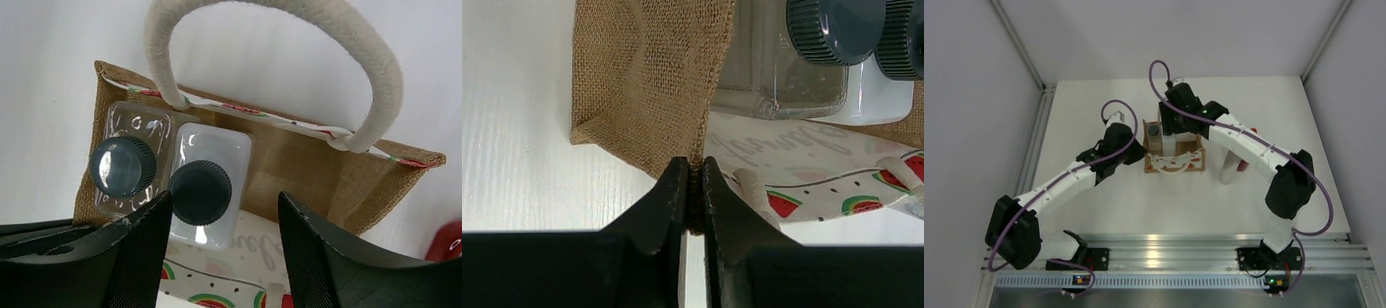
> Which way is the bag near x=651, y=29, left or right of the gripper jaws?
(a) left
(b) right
(a) left
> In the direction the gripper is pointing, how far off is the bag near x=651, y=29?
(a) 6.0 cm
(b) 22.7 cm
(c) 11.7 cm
(a) 6.0 cm
